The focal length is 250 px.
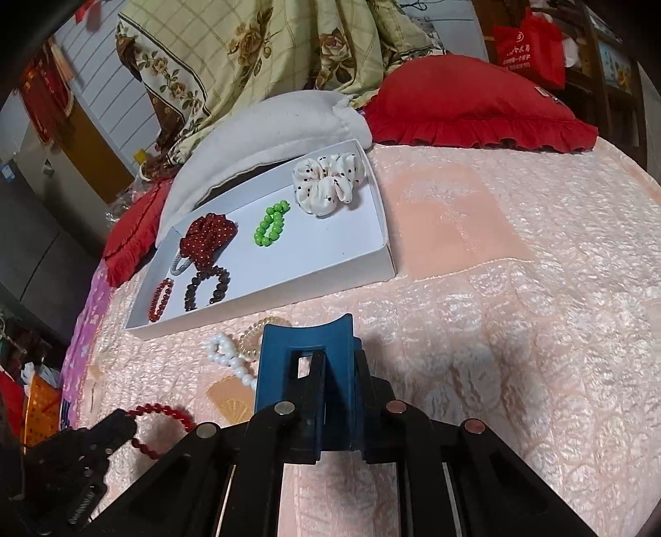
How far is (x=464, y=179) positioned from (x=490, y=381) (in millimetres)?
199

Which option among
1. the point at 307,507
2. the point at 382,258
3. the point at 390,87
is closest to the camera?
the point at 307,507

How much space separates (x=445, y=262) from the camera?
0.573ft

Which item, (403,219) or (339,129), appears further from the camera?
(339,129)

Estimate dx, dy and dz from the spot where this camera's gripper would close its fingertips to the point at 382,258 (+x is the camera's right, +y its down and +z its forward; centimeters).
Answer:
(3.2, -6.0, 3.9)

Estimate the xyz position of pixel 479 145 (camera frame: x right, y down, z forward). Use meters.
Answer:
(0.180, -0.182, 0.237)

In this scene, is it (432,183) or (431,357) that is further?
(432,183)

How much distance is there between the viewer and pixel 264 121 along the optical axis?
0.301 metres

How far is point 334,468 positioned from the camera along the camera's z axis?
0.409ft

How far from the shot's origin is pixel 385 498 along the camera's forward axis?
0.104 metres

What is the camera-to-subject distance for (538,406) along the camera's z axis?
0.320ft

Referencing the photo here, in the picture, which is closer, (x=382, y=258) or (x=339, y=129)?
(x=382, y=258)

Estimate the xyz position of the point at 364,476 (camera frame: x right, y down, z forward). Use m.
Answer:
(0.018, 0.103, 0.117)

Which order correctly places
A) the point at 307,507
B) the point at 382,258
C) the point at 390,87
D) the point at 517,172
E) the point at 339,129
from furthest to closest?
1. the point at 390,87
2. the point at 339,129
3. the point at 517,172
4. the point at 382,258
5. the point at 307,507

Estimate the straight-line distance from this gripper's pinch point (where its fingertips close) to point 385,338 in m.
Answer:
0.047

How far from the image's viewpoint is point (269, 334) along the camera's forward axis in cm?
12.7

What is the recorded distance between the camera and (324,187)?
235 mm

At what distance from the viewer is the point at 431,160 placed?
25.4 centimetres

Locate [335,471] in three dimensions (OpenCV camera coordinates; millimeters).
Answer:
(1, 105, 123)

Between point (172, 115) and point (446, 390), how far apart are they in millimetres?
1132

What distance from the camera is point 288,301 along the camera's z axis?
0.666ft

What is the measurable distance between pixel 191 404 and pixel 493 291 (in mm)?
259

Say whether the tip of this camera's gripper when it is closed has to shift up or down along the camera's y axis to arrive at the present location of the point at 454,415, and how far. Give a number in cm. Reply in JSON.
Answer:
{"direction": "down", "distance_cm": 3.1}

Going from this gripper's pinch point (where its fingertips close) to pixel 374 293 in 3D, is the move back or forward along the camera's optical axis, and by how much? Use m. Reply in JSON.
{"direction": "forward", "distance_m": 0.055}

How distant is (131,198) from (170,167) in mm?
282

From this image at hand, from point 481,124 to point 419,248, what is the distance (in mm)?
221
